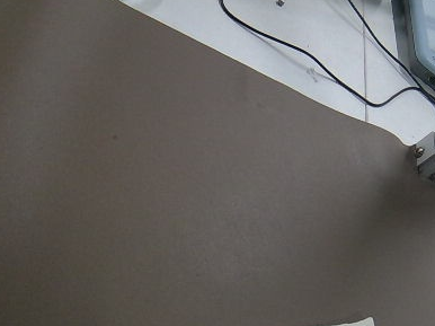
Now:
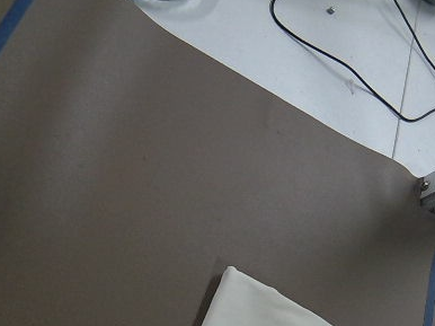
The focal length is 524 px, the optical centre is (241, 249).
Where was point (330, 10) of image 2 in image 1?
[280, 2]
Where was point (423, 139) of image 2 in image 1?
[392, 122]
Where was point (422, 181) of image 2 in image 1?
[414, 148]
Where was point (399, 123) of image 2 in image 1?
[366, 108]
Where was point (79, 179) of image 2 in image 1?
[40, 163]
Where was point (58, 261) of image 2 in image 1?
[25, 260]
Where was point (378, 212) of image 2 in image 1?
[377, 183]
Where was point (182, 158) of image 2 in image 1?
[158, 135]
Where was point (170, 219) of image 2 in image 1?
[156, 203]
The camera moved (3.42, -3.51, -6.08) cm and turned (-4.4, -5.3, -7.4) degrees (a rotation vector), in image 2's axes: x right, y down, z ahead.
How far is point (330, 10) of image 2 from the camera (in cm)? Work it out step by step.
Match in image 1: (280, 2)
Lens distortion: small
Corrected for the turn = (280, 2) rotated by (4.4, 5.3, 7.4) degrees = (368, -42)
Shift in y = -42 − 10 = -52 px
Pixels from centre = -42 − 249 = -291 px
Depth = (focal length × move down − pixels from centre × move ahead) ÷ shift = (524 × (-3.51) − (-291) × (-6.08)) ÷ (-52) = (-1839.24 − 1769.28) ÷ (-52) = -3608.52 ÷ (-52) = 69.4 cm
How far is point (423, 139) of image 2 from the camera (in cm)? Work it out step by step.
Match in image 1: (392, 122)
Lens distortion: small
Corrected for the turn = (392, 122) rotated by (4.4, 5.3, 7.4) degrees = (469, 99)
Shift in x = 469 − 423 = 46 px
Pixels from centre = 469 − 241 = 228 px
Depth = (focal length × move right − pixels from centre × move ahead) ÷ shift = (524 × 3.42 − 228 × (-6.08)) ÷ 46 = (1792.08 − (-1386.24)) ÷ 46 = 3178.32 ÷ 46 = 69.1 cm
